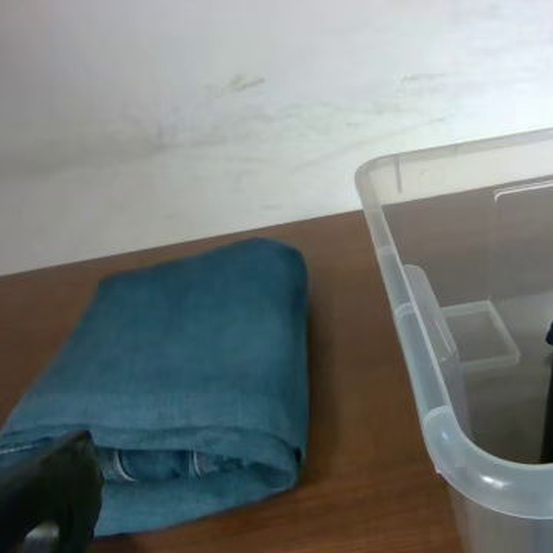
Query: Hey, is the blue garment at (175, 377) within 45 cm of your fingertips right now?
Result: yes
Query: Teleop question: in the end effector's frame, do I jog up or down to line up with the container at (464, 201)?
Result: down
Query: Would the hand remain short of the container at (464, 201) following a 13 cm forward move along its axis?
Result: yes
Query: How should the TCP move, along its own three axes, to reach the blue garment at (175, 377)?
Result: 10.8 cm left, 12.4 cm down and 18.6 cm forward
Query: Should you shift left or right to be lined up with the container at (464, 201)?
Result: right
